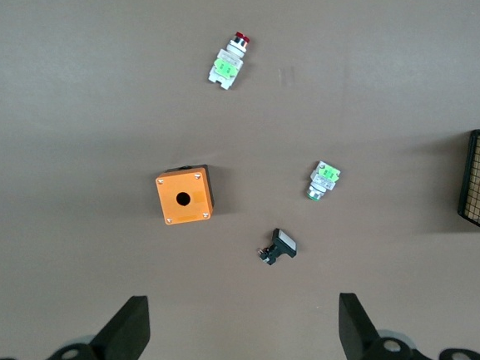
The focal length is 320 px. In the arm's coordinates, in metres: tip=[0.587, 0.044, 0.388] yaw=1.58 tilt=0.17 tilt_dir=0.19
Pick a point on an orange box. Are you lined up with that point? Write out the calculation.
Orange box: pixel (185, 189)
Where the gripper would land: (252, 156)
Offset right in the picture ~ -0.103 m
Offset up in the picture ~ -0.034 m
Picture right, in the arm's axes = (cos(yaw), sin(yaw)) = (cos(1.58), sin(1.58)) = (-0.009, 1.000)
Picture up, in the arm's axes = (-sin(yaw), cos(yaw)) = (-1.000, -0.009)
Move = offset right * picture right + offset up * picture up = -0.103 * (-0.009, 1.000) + (-0.034) * (-1.000, -0.009) = (0.035, -0.103) m
Target = tip + move = (0.587, 0.044) + (0.035, -0.103) = (0.622, -0.059) m
Distance to move = sqrt(0.035**2 + (-0.103)**2) = 0.109 m
Lined up (within 0.02 m)? 0.109 >= 0.02, so no
